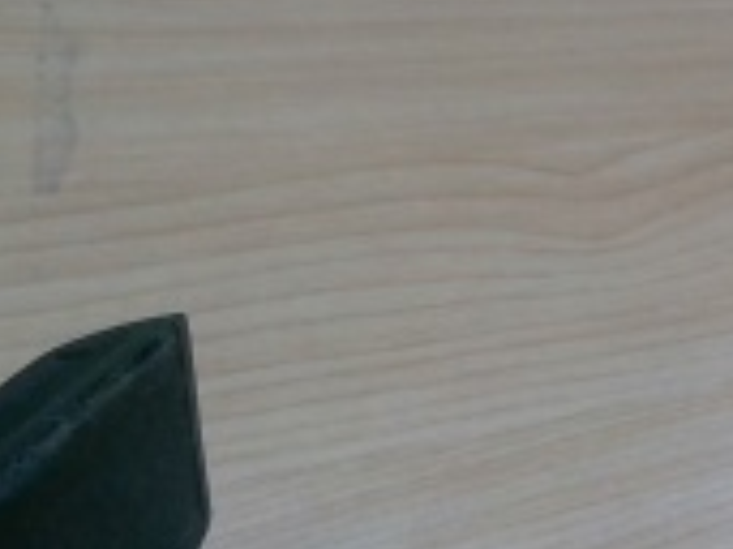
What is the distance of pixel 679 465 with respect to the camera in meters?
0.158

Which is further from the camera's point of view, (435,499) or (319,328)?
(319,328)

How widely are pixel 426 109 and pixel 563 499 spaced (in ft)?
0.419

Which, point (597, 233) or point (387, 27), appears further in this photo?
point (387, 27)

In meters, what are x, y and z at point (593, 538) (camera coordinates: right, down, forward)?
(0.037, 0.044, 0.148)

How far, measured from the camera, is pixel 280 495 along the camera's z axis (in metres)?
0.160

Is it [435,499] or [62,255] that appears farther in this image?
[62,255]

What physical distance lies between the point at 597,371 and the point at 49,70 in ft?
0.566

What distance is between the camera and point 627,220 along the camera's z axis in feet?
0.696

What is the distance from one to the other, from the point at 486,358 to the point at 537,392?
1.3cm

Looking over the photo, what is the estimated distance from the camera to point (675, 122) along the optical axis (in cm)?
24.4

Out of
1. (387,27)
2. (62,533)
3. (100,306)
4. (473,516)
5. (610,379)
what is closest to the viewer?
(62,533)

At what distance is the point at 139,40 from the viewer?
28.2cm

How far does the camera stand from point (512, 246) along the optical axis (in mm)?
207

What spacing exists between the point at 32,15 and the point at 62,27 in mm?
12

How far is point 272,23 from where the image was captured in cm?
29.0

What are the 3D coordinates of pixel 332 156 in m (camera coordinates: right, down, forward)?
(-0.007, -0.028, 0.236)

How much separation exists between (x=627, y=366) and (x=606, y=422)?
0.016 metres

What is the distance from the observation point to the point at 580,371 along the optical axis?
177 mm

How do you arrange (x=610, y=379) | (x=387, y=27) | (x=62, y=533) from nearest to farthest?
(x=62, y=533), (x=610, y=379), (x=387, y=27)

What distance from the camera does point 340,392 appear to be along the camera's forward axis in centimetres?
17.7

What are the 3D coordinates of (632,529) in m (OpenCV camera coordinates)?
(0.044, 0.043, 0.149)

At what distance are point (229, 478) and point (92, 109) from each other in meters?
0.126
